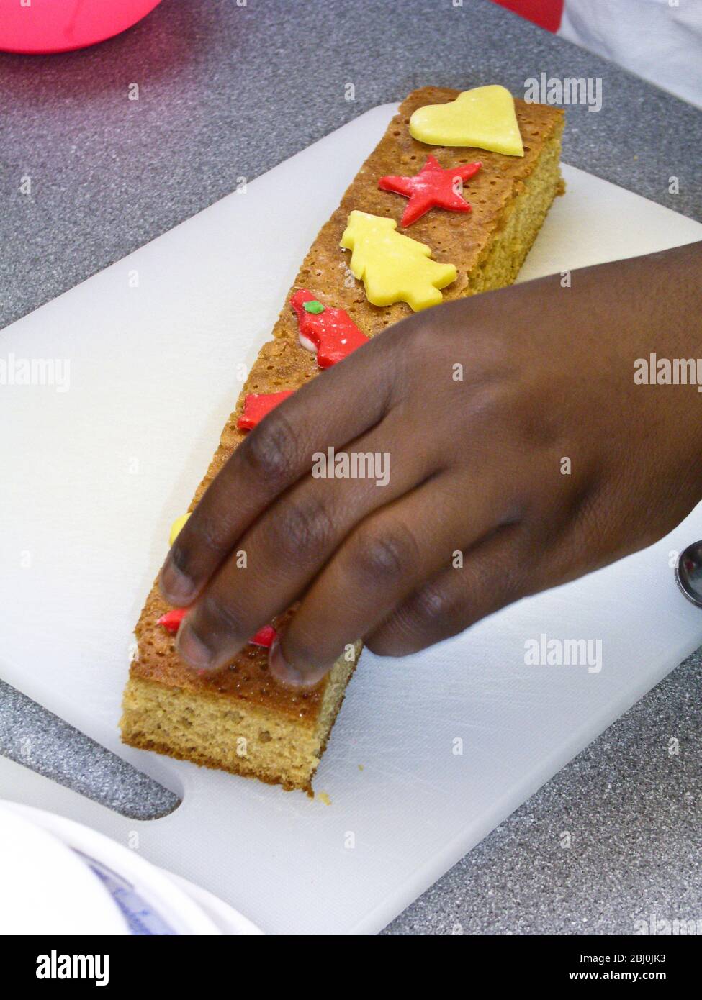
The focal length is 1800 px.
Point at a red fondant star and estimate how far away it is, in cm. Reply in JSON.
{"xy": [430, 189], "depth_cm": 57.8}
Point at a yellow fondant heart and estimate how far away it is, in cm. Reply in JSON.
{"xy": [471, 122], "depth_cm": 60.1}
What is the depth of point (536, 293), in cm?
41.8
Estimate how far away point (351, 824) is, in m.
0.47
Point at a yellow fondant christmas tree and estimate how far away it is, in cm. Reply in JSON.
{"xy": [394, 263], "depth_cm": 54.9}
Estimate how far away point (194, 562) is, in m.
0.43
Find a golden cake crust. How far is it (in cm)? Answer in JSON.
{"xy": [351, 297], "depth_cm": 54.8}
